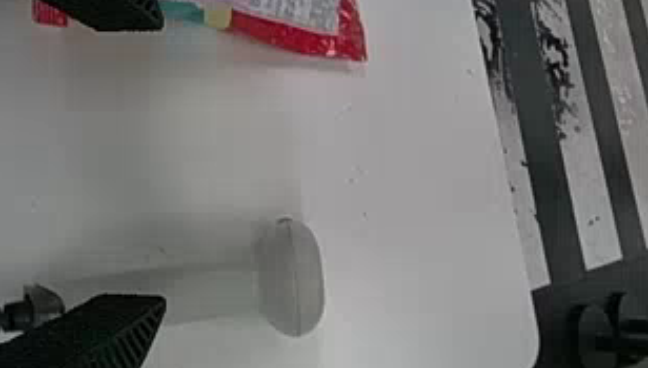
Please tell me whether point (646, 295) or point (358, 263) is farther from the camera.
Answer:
point (646, 295)
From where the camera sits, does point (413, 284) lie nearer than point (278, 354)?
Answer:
No
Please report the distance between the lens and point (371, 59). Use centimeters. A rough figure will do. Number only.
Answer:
41
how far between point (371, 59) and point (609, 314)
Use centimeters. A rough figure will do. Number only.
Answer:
227
